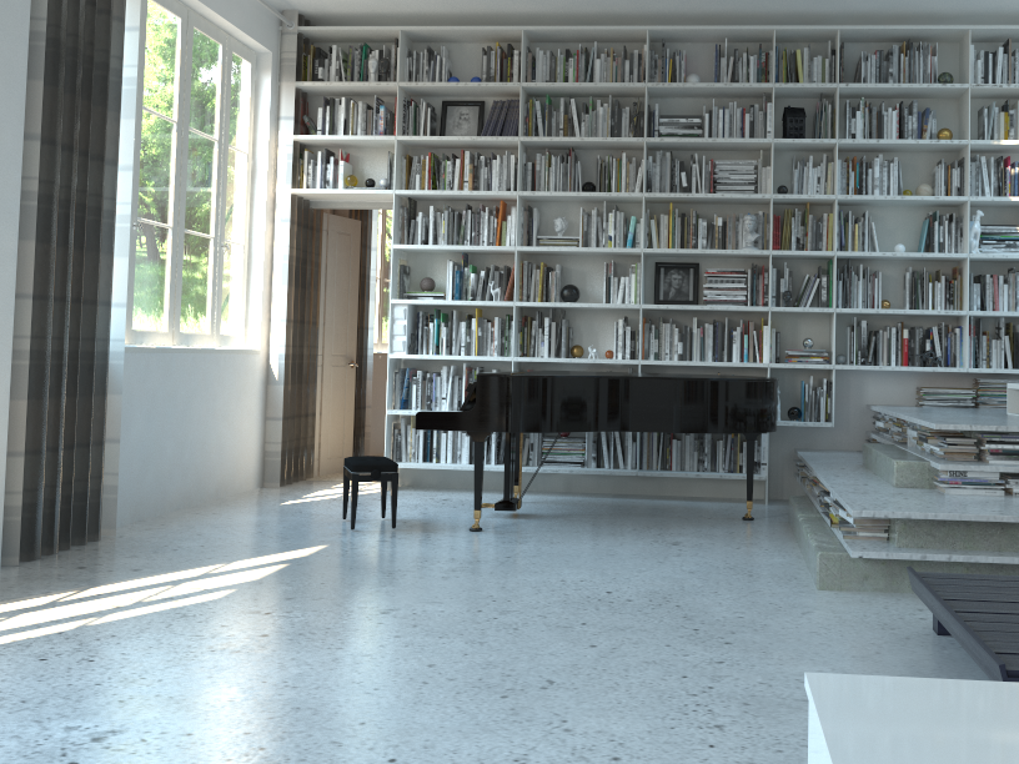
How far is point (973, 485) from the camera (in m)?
5.101
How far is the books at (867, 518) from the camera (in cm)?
476.1
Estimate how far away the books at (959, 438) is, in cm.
533.4
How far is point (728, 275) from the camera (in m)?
7.424
